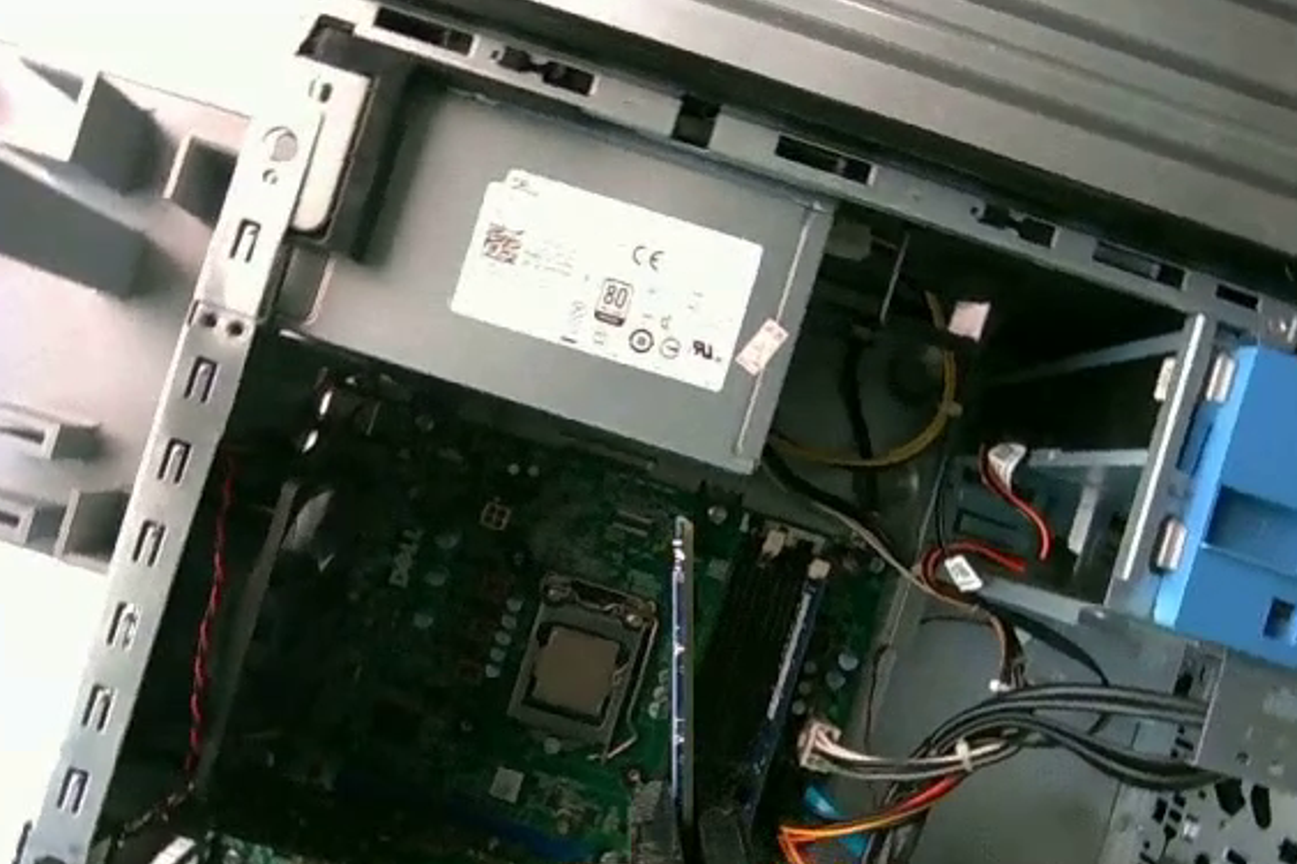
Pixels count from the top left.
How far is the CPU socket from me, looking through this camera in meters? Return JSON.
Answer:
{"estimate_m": 0.389}
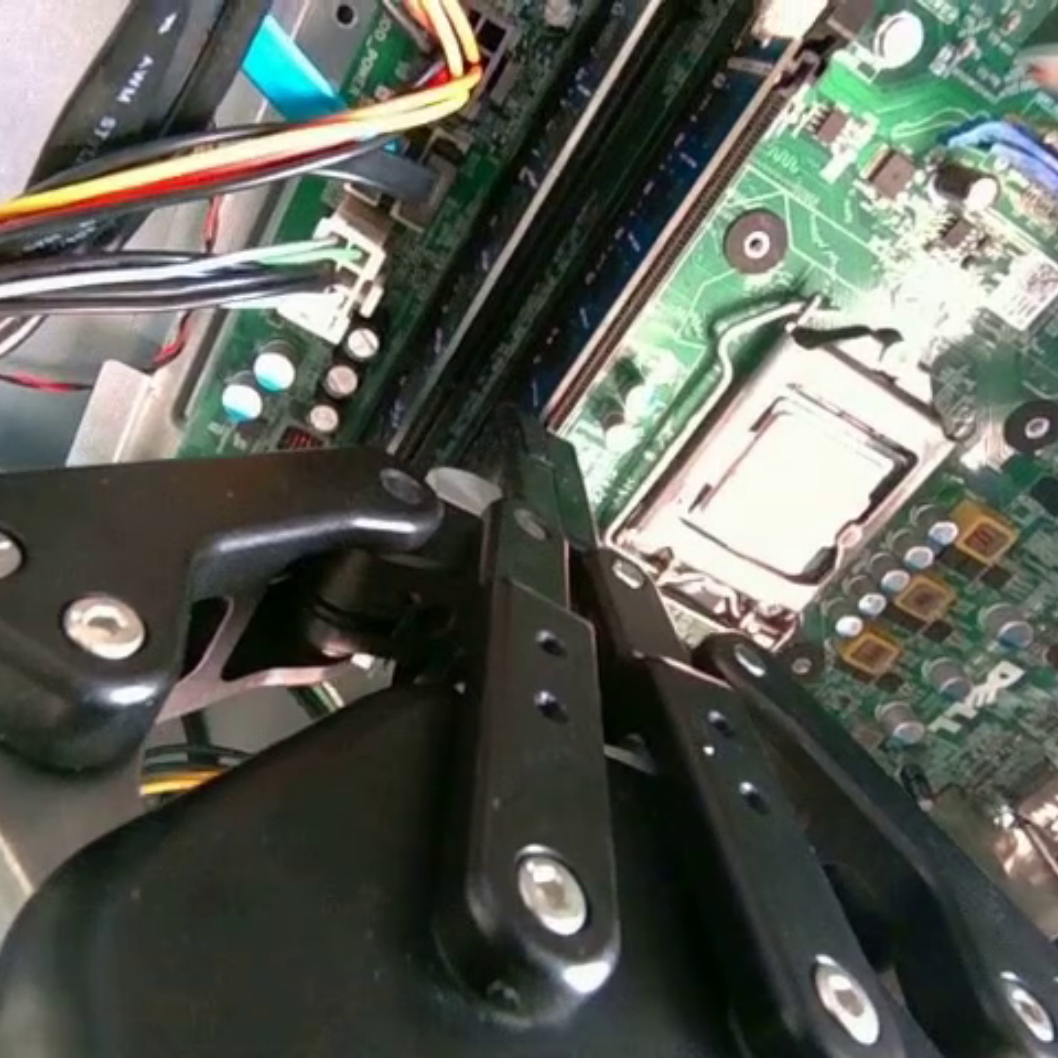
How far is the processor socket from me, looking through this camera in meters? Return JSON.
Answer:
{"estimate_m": 0.187}
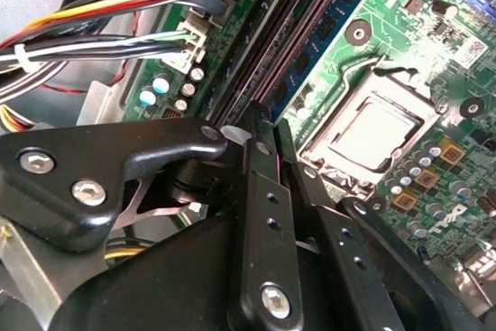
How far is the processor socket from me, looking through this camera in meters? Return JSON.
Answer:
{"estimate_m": 0.183}
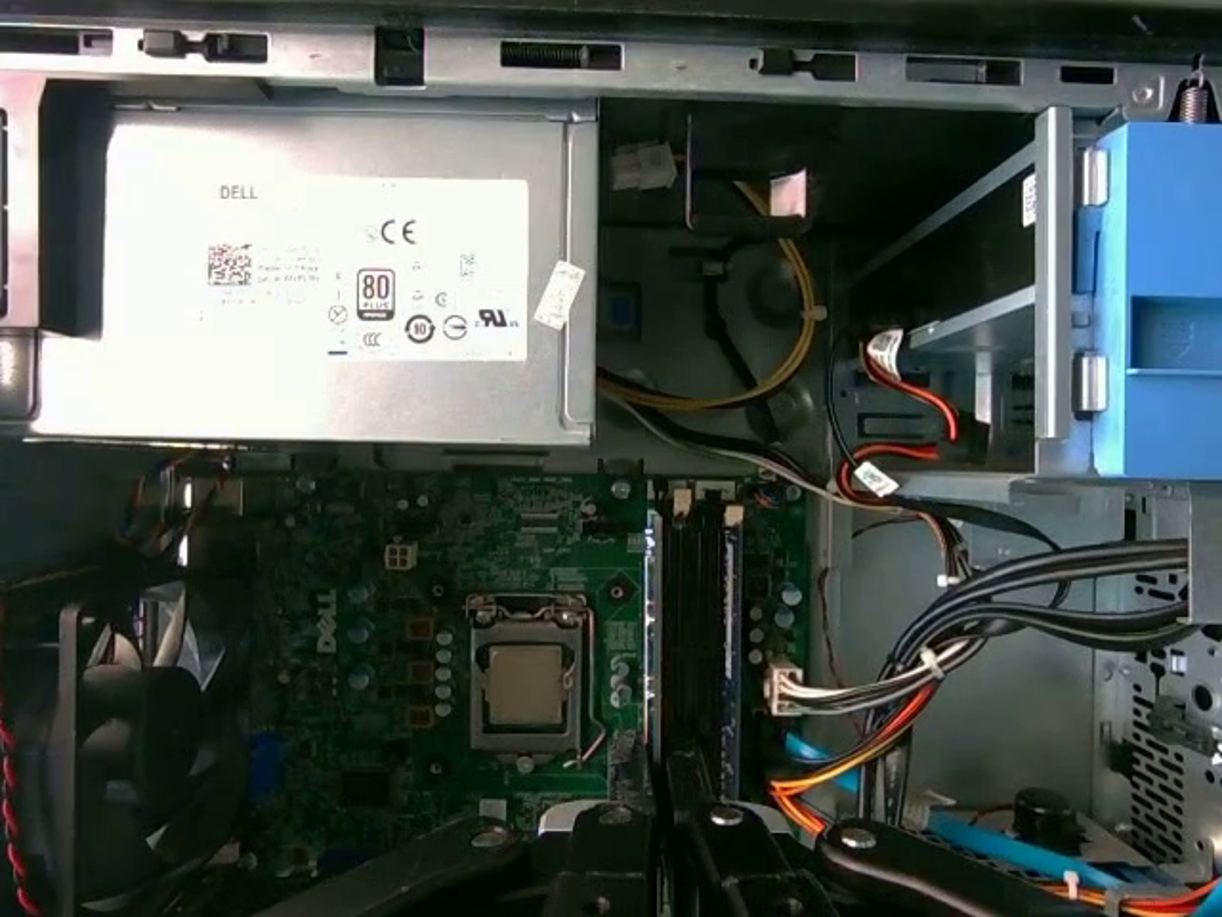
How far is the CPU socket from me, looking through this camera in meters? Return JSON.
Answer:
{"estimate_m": 0.314}
